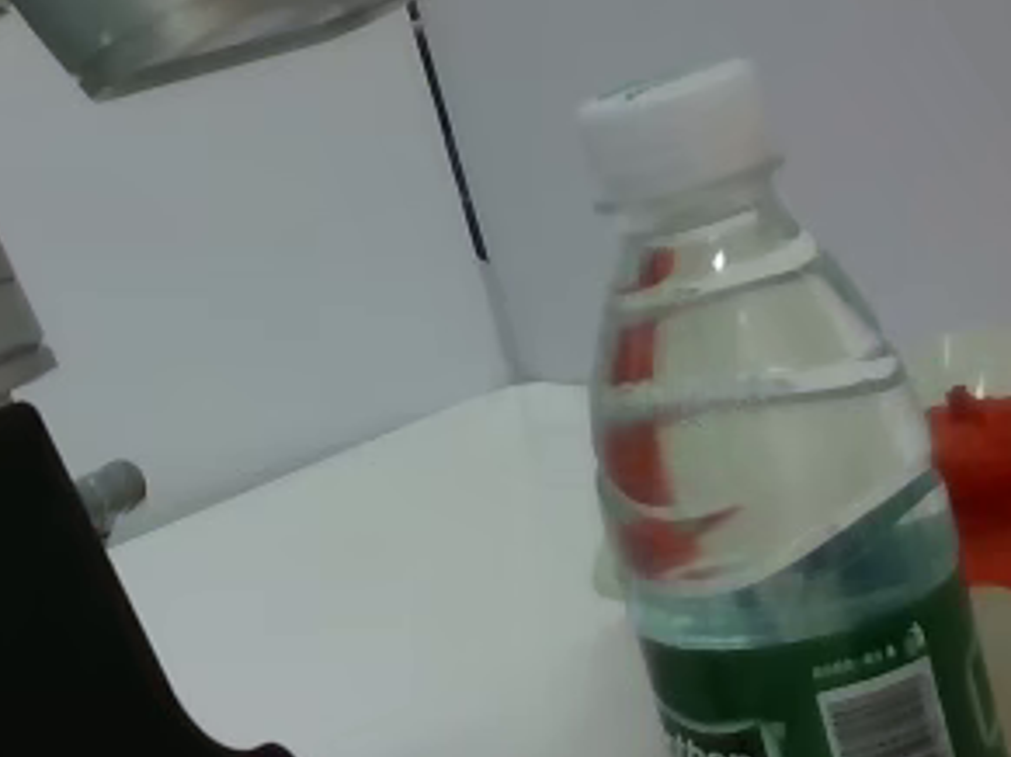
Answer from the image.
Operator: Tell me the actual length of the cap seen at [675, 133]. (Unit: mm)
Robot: 29 millimeters
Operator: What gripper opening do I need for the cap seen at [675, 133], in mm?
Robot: 18 millimeters
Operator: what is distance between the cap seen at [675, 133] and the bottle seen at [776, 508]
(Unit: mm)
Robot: 67 millimeters
